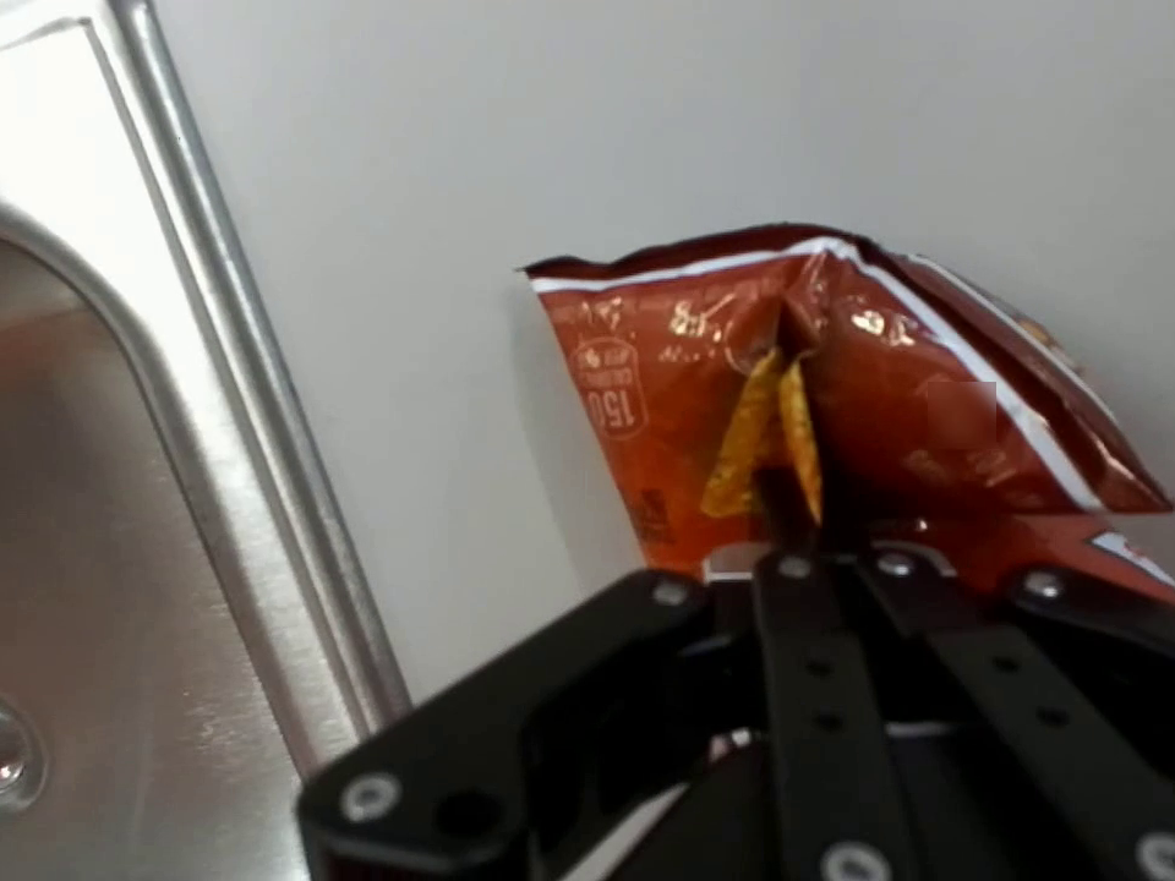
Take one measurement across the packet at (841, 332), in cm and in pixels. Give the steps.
Physical size ≈ 4.9 cm
Opposite edges: (827, 227), (866, 518)
Size in the image = √((866 − 827)² + (518 − 227)²) = 294 px
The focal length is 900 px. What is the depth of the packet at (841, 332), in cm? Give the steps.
Distance = focal length × physical size / size in the image = 900 × 4.9 / 294 = 15.0 cm
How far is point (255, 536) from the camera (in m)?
0.21
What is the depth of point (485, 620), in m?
0.21
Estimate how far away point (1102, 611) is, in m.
0.11
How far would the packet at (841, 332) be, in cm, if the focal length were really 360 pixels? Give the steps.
Distance = focal length × physical size / size in the image = 360 × 4.9 / 294 = 6.0 cm
